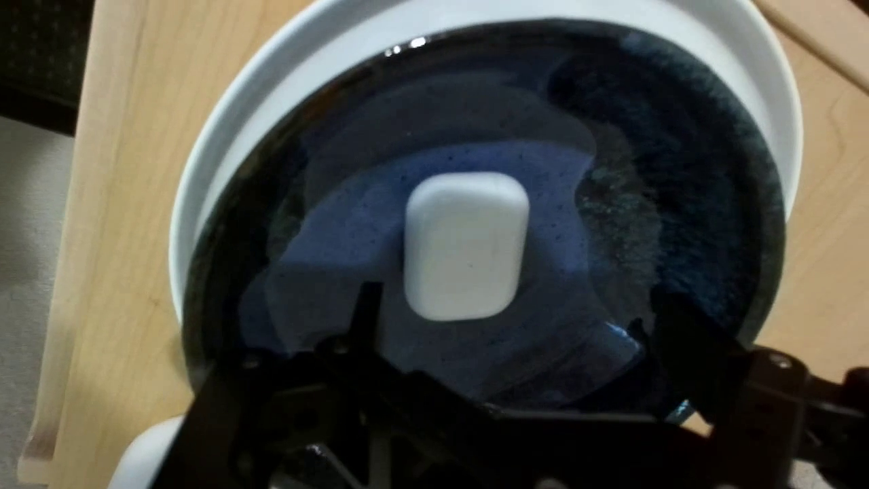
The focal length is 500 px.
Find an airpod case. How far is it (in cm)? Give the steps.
Position in the image: (466, 245)
Endpoints: (404, 245), (524, 248)
Apparent size = sqrt((524 - 404)**2 + (248 - 245)**2) = 120 px
True size ~ 4.5 cm
Depth = focal length * true size / apparent size = 500 * 4.5 / 120 = 18.8 cm
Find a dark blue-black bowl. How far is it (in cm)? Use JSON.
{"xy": [706, 197], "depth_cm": 15.7}
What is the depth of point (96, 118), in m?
0.194
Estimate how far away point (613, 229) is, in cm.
18.9
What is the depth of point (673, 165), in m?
0.156
